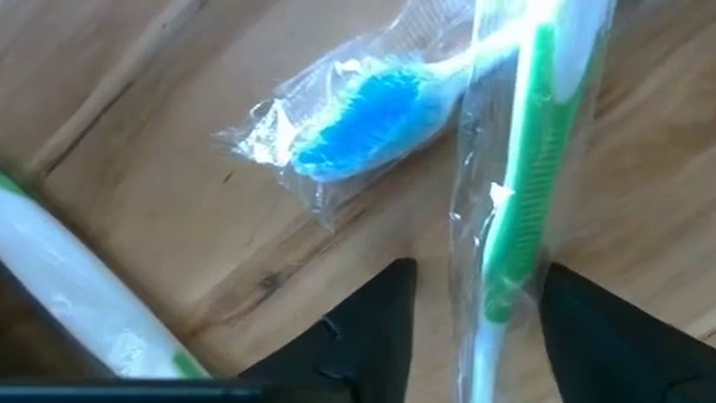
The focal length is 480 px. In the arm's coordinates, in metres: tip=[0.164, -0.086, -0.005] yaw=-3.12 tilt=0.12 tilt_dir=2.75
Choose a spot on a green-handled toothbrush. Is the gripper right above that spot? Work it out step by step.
Green-handled toothbrush: at (65, 275)
Where the gripper would land: (473, 286)
Error right in the image ≈ -0.084 m
Error up in the image ≈ 0.011 m
Image right, in the arm's axes = (cos(yaw), sin(yaw)) = (cos(-3.12), sin(-3.12)) = (-1.000, -0.022)
Image up, in the arm's axes = (-sin(yaw), cos(yaw)) = (0.022, -1.000)
Move = error right · image right + error up · image up = -0.084 · (-1.000, -0.022) + 0.011 · (0.022, -1.000) = (0.084, -0.009) m
Target = tip + move = (0.164, -0.086) + (0.084, -0.009) = (0.248, -0.095) m
Length of the move = √(0.084² + (-0.009)²) = 0.084 m
Lined up (within 0.02 m)? 0.084 ≥ 0.02, so no
